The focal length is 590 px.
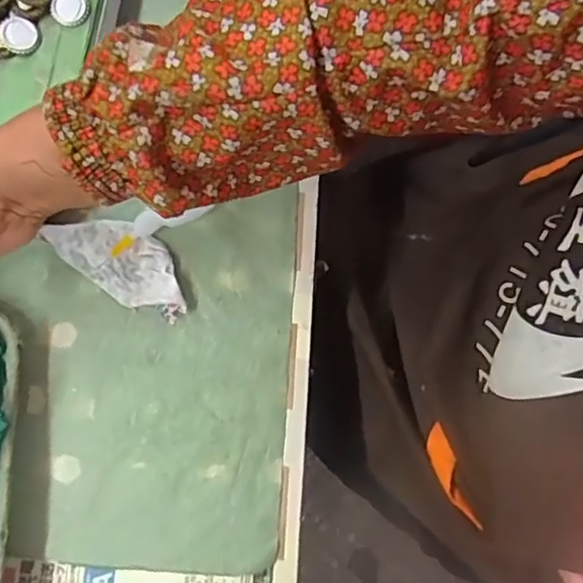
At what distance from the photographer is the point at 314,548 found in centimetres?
115.3

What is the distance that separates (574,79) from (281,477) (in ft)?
0.987

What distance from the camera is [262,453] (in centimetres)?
41.7

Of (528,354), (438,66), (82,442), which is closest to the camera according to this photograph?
(438,66)

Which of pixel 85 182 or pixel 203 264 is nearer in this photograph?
pixel 85 182

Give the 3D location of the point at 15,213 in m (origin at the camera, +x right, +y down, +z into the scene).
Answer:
(-0.139, -0.040, 0.286)

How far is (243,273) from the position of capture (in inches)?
16.80

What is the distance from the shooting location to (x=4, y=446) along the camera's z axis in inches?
14.72

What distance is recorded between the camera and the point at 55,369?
0.410 m

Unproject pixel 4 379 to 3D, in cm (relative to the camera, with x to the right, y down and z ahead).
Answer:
(-19.0, 5.6, 38.7)

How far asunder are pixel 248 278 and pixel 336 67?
20.3cm

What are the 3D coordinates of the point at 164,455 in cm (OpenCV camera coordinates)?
(-8.7, 10.8, 40.9)

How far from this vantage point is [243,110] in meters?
0.246

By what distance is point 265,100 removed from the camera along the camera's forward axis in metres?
0.243

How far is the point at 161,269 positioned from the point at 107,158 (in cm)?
15.0

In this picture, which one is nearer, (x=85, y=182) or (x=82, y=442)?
(x=85, y=182)

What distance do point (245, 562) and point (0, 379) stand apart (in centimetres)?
20.0

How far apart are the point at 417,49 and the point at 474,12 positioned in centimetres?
2.6

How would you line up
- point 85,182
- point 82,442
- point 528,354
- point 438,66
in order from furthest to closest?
point 82,442
point 528,354
point 85,182
point 438,66

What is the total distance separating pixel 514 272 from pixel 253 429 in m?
0.201

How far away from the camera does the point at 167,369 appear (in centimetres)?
41.5

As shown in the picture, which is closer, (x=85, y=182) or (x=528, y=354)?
(x=85, y=182)

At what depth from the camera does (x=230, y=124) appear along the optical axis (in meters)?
0.252
